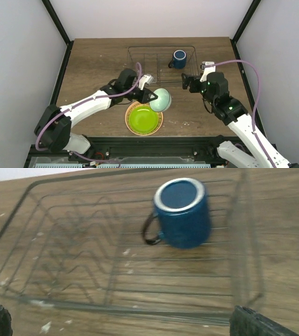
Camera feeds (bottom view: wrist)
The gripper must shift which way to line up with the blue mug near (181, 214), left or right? right
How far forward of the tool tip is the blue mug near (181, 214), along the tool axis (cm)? approximately 25.1 centimetres
